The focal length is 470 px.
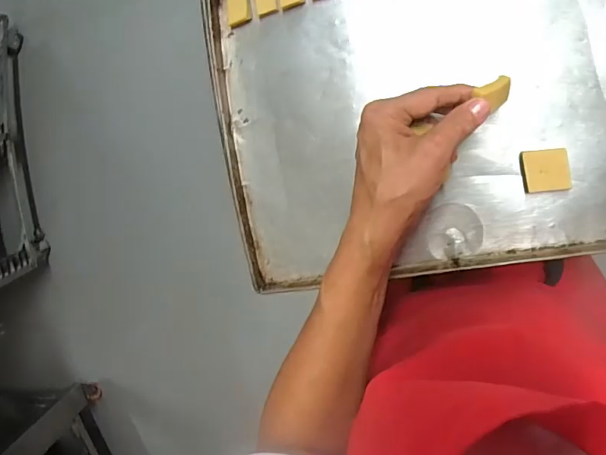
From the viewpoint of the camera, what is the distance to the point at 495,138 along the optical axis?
0.386 m

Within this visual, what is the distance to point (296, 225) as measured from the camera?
0.451 metres

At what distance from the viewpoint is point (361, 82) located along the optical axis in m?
0.403

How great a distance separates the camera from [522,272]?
1.706ft

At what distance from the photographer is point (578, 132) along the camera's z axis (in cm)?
36.6

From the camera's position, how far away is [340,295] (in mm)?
341
